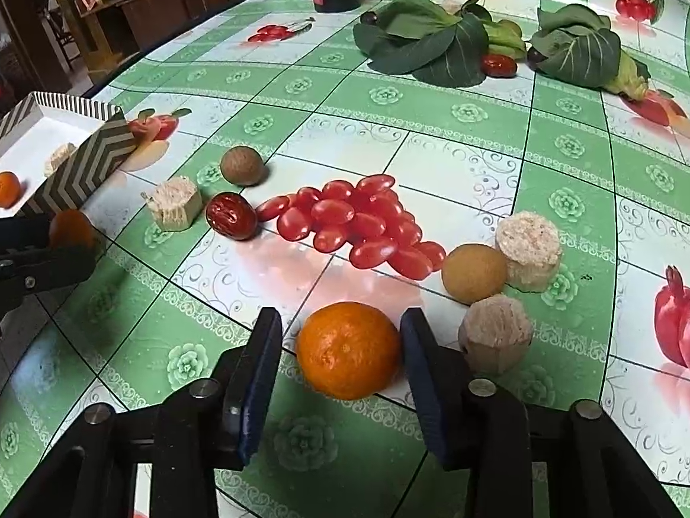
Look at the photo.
<question>If you extend the line from the orange at (346, 347) through the small brown fruit at (241, 165) beyond the small brown fruit at (241, 165), does it keep heading right or left horizontally? Return JSON.</question>
<answer>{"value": "left"}</answer>
<question>On a slide of this picture viewed from its reverse side, which way from the orange at (346, 347) is the small brown fruit at (241, 165), right or left? Return JSON.</question>
<answer>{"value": "right"}</answer>
<question>A scanner reads this picture one horizontal line at a time, beginning with the top line. Which of the orange at (346, 347) or the small brown fruit at (241, 165) does it reach first? Return JSON.</question>
<answer>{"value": "the small brown fruit"}</answer>
